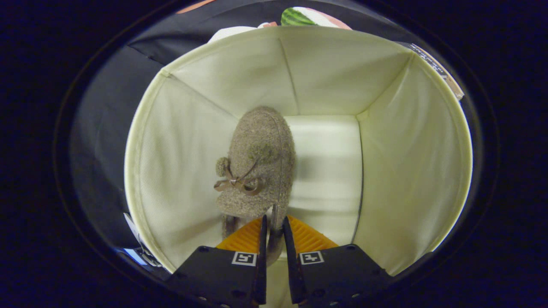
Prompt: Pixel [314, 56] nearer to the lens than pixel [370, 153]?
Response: yes

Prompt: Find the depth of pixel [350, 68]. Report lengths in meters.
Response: about 0.077m

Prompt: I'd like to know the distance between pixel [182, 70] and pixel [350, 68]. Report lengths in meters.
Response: about 0.144m

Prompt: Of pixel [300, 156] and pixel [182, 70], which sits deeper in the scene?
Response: pixel [300, 156]

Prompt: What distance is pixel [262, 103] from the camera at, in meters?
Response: about 0.158m

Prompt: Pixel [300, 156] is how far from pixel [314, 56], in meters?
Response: about 0.140m

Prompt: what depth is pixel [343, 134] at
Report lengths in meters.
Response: about 0.176m

